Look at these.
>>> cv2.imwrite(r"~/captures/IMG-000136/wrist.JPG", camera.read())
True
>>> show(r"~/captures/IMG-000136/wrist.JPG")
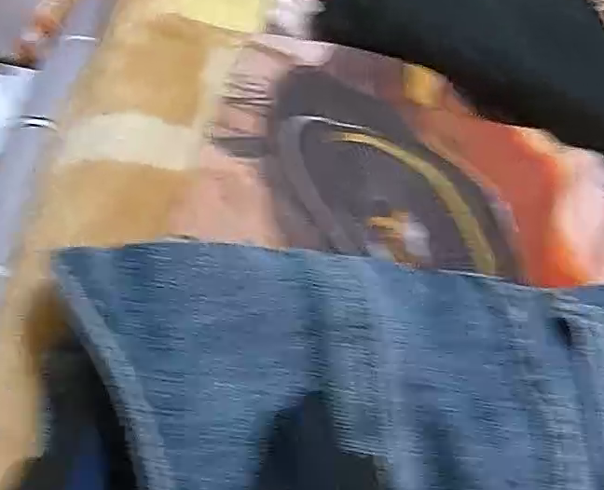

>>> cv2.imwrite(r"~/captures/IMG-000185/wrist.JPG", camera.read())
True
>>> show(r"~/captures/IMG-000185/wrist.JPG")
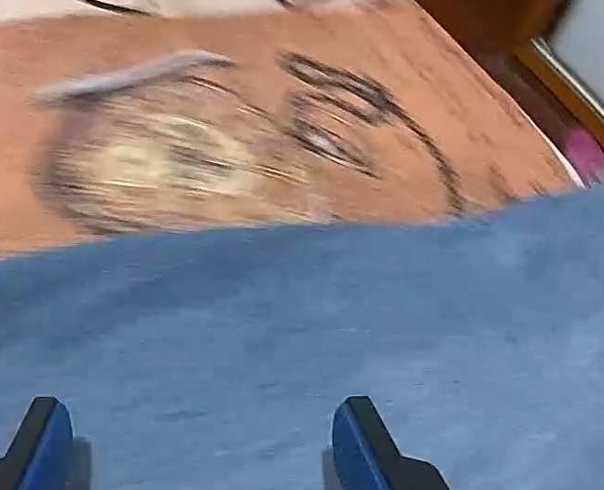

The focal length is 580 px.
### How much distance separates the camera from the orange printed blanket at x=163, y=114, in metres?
The orange printed blanket at x=163, y=114 has a depth from the camera of 0.267 metres.

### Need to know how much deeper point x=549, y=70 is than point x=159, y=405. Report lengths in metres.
The depth gap between point x=159, y=405 and the farther point x=549, y=70 is 1.159 metres.

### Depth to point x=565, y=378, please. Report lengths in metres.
The distance from the camera to point x=565, y=378 comes out to 0.198 metres.

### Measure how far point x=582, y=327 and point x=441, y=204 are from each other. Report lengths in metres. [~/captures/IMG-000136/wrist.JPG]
The segment joining point x=582, y=327 and point x=441, y=204 has a length of 0.075 metres.

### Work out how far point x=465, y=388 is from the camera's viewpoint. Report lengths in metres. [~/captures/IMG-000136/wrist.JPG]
Point x=465, y=388 has a depth from the camera of 0.131 metres.

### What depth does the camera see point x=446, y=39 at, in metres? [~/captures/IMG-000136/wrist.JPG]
The camera is separated from point x=446, y=39 by 0.299 metres.

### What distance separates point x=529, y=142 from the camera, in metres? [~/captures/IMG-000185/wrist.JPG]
The estimated depth of point x=529, y=142 from the camera is 0.367 metres.

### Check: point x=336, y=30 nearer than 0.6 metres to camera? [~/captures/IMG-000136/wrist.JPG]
yes

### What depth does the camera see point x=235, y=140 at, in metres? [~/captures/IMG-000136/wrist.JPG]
Judging by eye, point x=235, y=140 is 0.178 metres from the camera.

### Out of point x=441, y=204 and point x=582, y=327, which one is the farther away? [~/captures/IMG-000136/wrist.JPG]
Comparing how far point x=441, y=204 and point x=582, y=327 are from the camera, the farther is point x=441, y=204.

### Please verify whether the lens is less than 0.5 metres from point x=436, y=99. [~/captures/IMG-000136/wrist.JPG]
yes

